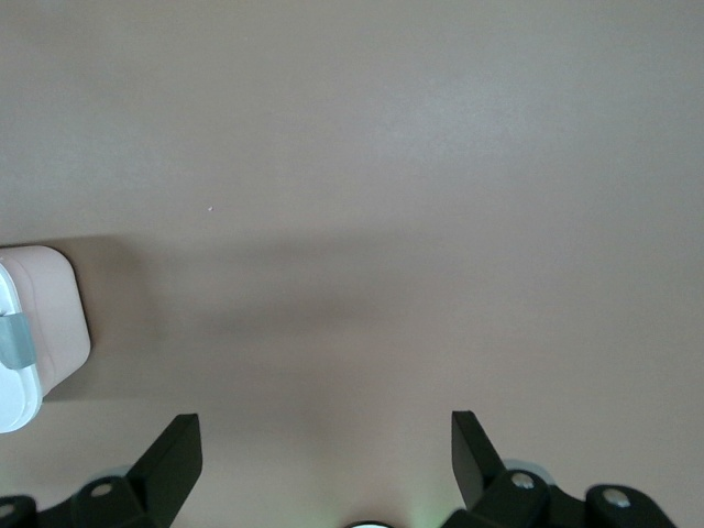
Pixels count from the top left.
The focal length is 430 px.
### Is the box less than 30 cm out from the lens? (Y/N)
N.

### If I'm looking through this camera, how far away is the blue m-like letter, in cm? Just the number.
Blue m-like letter not found.

